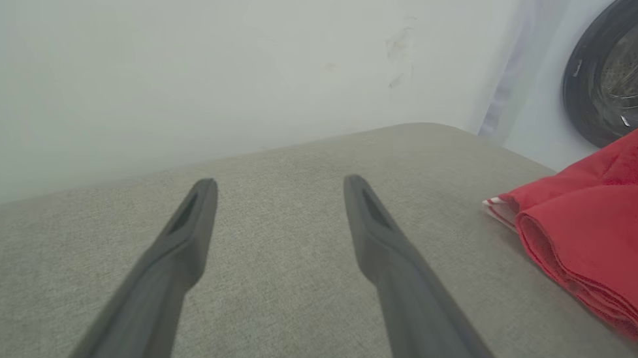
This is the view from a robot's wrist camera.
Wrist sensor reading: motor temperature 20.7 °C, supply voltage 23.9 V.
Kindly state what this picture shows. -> The picture shows a gripper's two fingers above a grey surface, with folded red fabric to the right and a pale wall behind.
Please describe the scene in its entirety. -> Two grey gripper fingers extend from the bottom of the frame over a plain, greyish surface. A folded red cloth lies at the right, and a round object with a dark rim is visible in the upper right corner. A pale wall with a few faint marks forms the background.
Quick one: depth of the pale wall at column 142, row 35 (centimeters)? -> about 43 cm
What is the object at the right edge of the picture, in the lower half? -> It is a piece of folded red fabric.
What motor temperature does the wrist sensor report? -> The wrist sensor reports a motor temperature of 20.7 °C.
